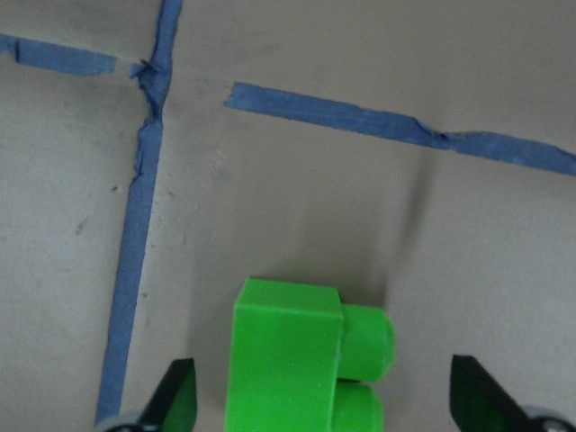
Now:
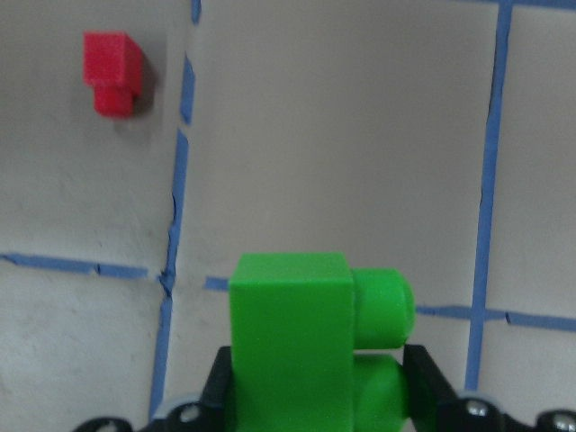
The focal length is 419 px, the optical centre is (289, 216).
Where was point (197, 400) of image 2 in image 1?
on the gripper
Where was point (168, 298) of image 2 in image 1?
[155, 119]
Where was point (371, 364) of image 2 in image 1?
moved
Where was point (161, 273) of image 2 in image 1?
[142, 66]
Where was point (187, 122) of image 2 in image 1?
out of view
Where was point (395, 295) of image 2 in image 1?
moved
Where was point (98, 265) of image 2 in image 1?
[16, 44]
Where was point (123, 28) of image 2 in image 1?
out of view
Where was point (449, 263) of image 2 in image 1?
out of view
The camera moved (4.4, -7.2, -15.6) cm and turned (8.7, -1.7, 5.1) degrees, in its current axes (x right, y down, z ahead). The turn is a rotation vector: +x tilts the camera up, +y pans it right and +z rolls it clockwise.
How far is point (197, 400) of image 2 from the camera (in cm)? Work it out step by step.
In image 1: it moves with the camera, so can't triangulate
Estimated depth ≈ 11.9 cm
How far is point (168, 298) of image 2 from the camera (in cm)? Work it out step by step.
In image 1: (155, 119)
Lens distortion: small
Without the rotation = (155, 119) rotated by (-8.7, 1.7, -5.1) degrees = (166, 196)
Shift in y = 196 - 298 = -102 px
Pixels from centre = 196 - 216 = -20 px
Depth = (focal length * move down - pixels from centre * move ahead) / shift = (419 * (-7.2) - (-20) * (-15.6)) / (-102) = (-3016.8 - 312) / (-102) = -3328.8 / (-102) = 32.6 cm
